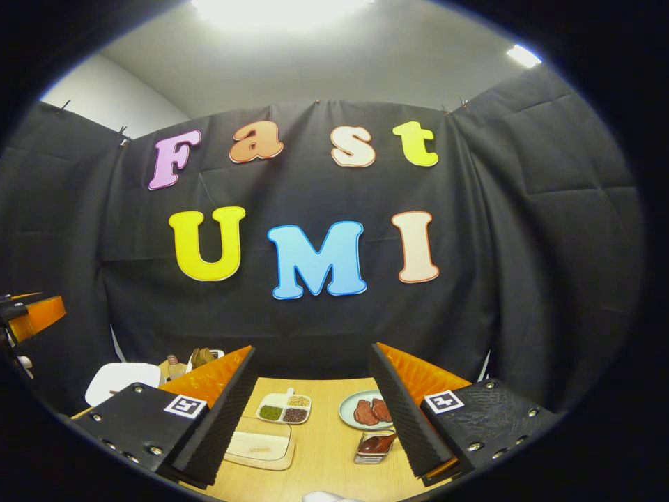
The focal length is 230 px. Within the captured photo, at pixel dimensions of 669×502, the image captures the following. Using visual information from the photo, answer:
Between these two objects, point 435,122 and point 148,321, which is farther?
point 435,122

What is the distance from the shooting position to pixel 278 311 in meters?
0.78

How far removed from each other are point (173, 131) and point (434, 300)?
4.838 feet

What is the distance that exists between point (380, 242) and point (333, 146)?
480 millimetres

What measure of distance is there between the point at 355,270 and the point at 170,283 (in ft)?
2.44

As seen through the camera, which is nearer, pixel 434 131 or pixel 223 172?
pixel 223 172

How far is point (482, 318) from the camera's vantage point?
71.0 cm

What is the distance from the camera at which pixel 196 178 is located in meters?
0.75

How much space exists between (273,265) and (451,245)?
701 millimetres

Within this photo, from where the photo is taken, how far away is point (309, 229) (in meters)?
0.80

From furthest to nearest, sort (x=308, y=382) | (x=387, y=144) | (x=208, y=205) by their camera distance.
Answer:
(x=387, y=144)
(x=208, y=205)
(x=308, y=382)

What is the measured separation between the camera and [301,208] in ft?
2.62

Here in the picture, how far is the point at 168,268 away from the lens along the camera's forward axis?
72.1 centimetres

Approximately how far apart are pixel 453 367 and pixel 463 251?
55.1 cm

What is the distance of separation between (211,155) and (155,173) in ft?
0.99

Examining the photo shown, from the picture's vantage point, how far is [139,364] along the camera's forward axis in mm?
391

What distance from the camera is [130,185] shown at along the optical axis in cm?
69.5

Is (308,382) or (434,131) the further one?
(434,131)

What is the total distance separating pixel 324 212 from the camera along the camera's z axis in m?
0.81

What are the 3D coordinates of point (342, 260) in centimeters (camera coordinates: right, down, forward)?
(3.0, 3.9, 80.9)

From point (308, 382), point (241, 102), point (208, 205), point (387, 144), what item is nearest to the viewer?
point (308, 382)

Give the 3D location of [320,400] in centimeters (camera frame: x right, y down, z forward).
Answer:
(-2.7, 53.1, 55.4)

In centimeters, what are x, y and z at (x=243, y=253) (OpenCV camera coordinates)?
(-33.1, 0.9, 76.8)
